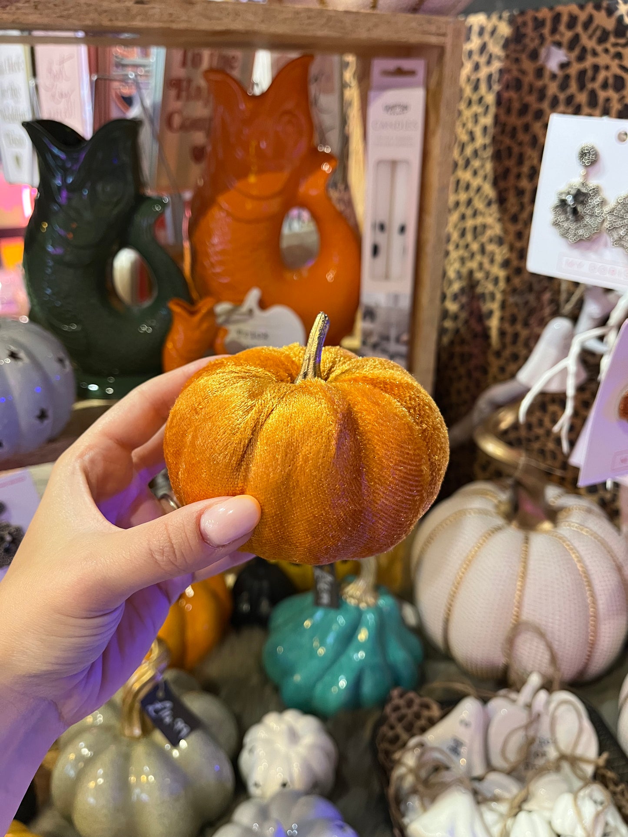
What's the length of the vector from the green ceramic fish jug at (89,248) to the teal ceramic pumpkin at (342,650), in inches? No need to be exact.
15
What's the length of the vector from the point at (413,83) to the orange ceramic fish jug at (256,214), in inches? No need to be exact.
6
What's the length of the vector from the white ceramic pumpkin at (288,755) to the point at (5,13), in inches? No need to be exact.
21
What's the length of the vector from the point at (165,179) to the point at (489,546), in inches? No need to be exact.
17
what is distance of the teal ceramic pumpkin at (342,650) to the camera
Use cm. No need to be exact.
72
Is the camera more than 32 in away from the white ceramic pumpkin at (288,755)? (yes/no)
no
